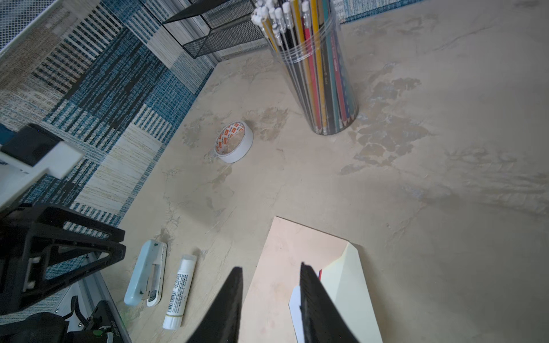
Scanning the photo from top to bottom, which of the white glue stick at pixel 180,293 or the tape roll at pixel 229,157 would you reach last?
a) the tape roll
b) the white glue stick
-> b) the white glue stick
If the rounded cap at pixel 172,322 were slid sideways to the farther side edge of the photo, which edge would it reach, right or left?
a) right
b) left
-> a) right
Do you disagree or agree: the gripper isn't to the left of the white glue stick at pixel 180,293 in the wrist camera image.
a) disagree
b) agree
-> b) agree
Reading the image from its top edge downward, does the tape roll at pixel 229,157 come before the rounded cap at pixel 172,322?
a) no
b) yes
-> b) yes
